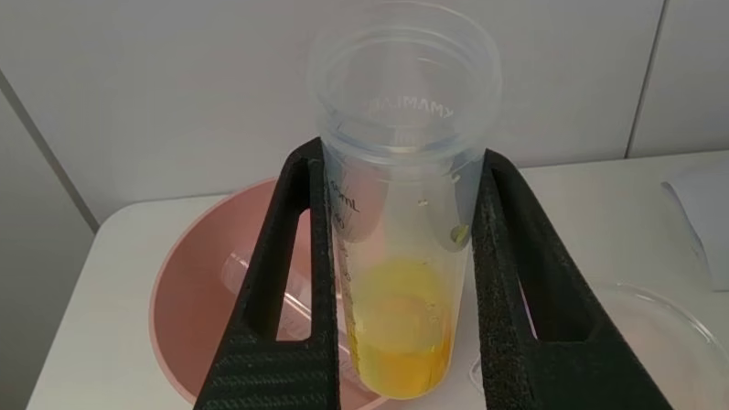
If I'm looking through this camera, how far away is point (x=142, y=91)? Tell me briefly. Maybe 0.368 m.
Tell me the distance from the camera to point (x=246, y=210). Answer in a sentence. That's 0.338 m.
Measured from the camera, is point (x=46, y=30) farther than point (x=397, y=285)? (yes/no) Yes.
